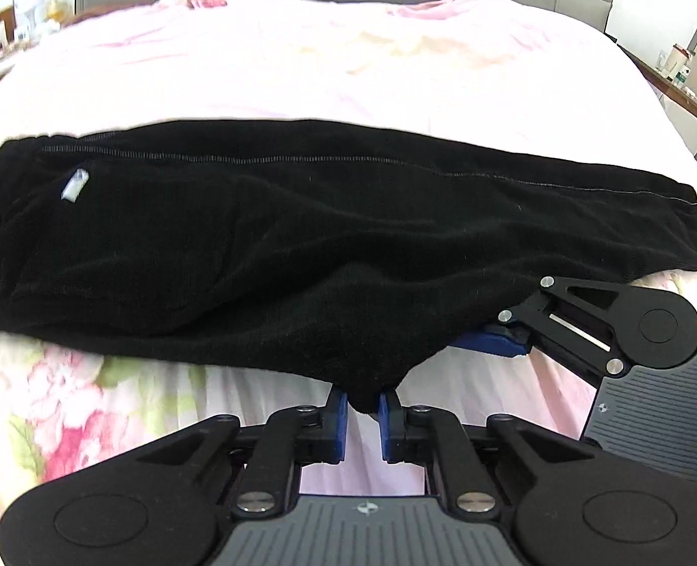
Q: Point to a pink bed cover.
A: (365,64)
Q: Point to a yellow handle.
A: not visible
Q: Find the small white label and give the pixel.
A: (74,186)
